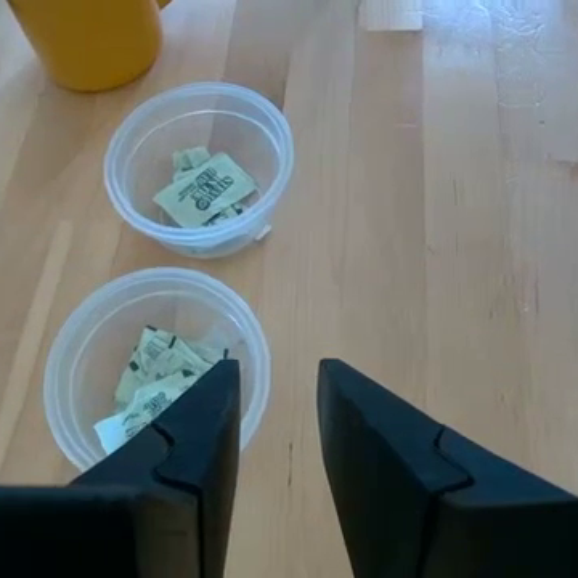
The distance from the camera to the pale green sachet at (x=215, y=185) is 32.6 centimetres.
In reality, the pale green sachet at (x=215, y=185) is 3.4 centimetres wide.
